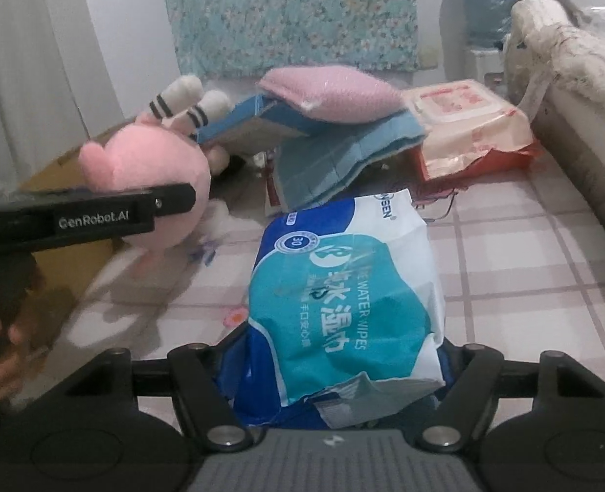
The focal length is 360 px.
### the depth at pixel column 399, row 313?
10.2 cm.

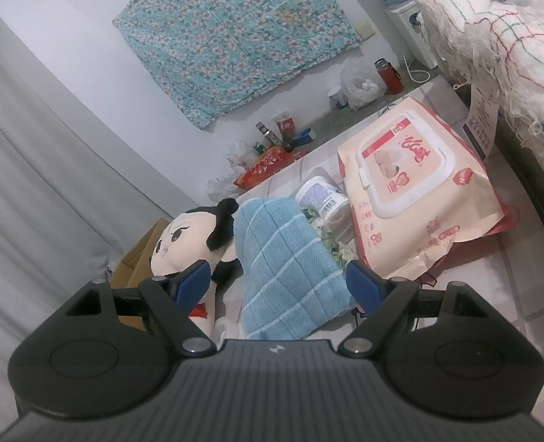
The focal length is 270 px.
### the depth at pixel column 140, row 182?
149.3 cm.

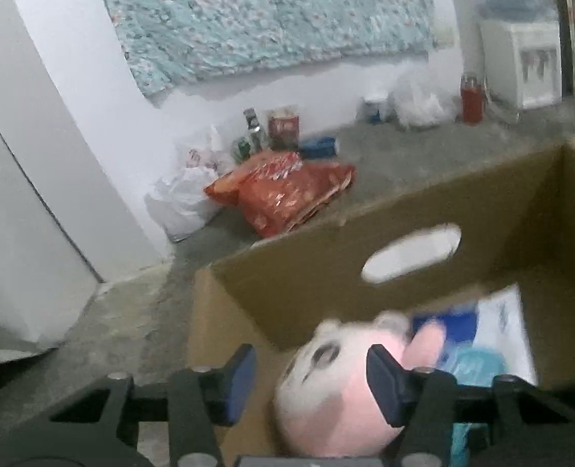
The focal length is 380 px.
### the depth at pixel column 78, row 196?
98.4 cm.

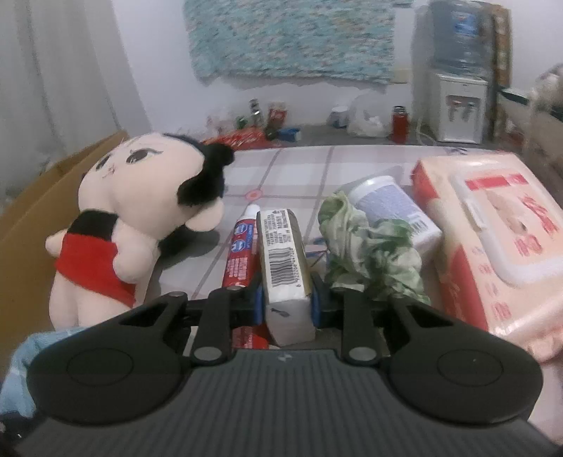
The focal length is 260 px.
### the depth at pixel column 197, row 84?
145.3 cm.

